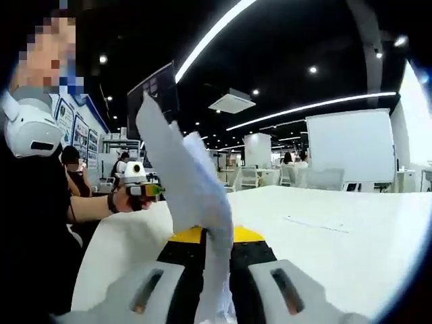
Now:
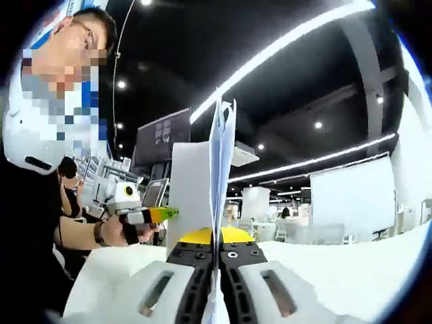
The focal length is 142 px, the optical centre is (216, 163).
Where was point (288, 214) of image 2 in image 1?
[290, 160]
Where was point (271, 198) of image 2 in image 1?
[272, 145]
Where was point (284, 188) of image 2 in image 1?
[284, 134]
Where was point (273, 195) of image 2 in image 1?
[274, 141]
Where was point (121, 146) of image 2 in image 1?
[115, 117]
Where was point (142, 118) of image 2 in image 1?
[131, 85]
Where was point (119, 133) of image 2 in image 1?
[110, 105]
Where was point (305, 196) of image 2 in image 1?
[304, 140]
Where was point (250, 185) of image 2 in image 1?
[251, 132]
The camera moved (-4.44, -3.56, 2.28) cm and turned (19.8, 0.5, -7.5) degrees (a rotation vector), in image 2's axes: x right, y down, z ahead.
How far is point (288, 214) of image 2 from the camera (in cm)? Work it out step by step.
Match in image 1: (290, 160)
Lens distortion: too large to triangulate
Depth ≈ 332.8 cm
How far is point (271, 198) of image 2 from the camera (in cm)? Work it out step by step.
Match in image 1: (272, 145)
Lens distortion: small
With the camera's turn undone = (272, 145) rotated by (-19.8, -0.5, 7.5) degrees = (271, 202)
Parallax in y = 202 - 198 = 4 px, too small to triangulate
Depth ≈ 572.1 cm
